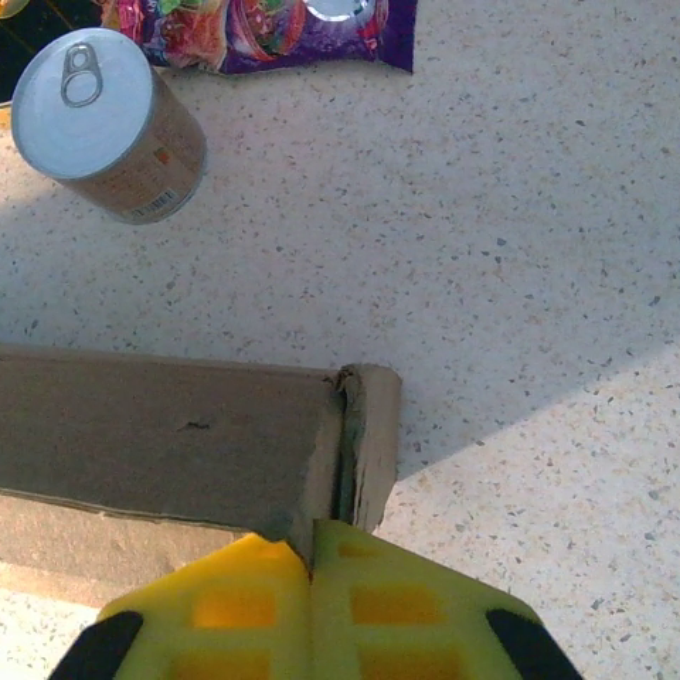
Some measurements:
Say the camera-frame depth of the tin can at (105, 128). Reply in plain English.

It's roughly 10.0 inches from the lens.

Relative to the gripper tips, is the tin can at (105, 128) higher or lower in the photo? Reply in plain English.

In the photo, the tin can at (105, 128) appears higher than the gripper tips.

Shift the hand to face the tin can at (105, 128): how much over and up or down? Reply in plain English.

Slide 3.7 inches left and 2.0 inches up.

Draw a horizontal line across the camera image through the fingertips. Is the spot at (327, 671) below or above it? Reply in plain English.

The spot at (327, 671) appears below the fingertips in the camera image.

